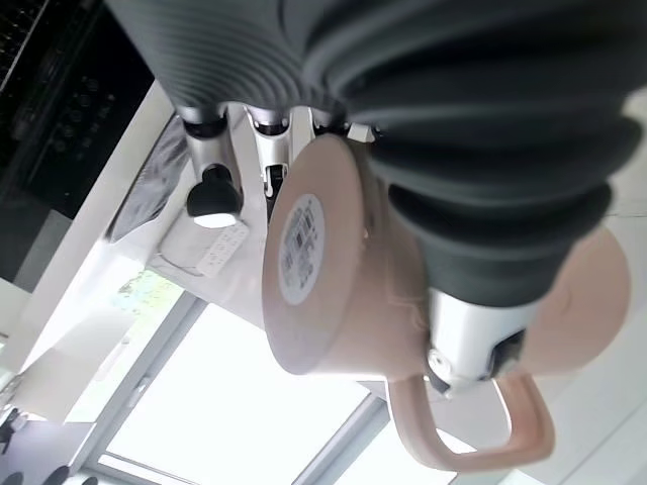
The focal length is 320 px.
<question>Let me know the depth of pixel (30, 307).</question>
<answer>roughly 46.5 centimetres</answer>
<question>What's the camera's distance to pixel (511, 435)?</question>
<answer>roughly 11.2 centimetres</answer>
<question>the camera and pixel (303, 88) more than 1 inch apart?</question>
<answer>yes</answer>
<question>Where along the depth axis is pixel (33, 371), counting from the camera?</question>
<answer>roughly 72.8 centimetres</answer>
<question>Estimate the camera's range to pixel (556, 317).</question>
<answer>roughly 10.4 centimetres</answer>
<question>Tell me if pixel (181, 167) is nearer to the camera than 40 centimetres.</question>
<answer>no</answer>
